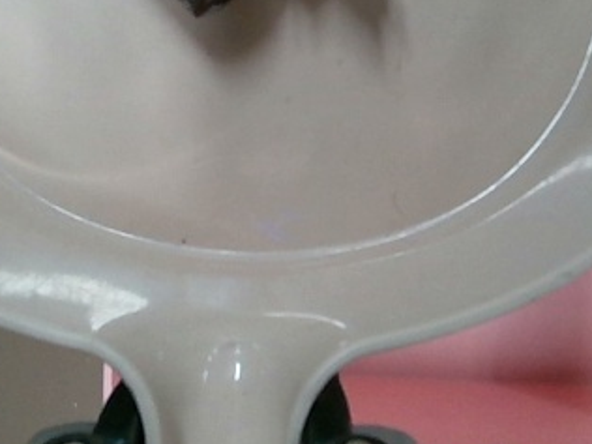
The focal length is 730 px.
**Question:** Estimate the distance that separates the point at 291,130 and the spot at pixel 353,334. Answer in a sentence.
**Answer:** The Euclidean distance from the point at 291,130 to the spot at pixel 353,334 measures 69 mm.

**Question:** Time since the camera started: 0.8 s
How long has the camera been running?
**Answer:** 0.8 s

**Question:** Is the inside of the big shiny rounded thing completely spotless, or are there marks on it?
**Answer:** It has a few small marks

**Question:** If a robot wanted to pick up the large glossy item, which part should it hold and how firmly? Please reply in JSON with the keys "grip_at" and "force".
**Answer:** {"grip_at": "narrow neck", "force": "gentle but firm"}

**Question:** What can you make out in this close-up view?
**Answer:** A glossy beige-grey item with a rounded rim and a narrow neck, a pinkish-red area behind it, a dark thing at the top edge, and black parts at the bottom.

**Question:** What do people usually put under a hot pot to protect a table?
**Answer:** A trivet

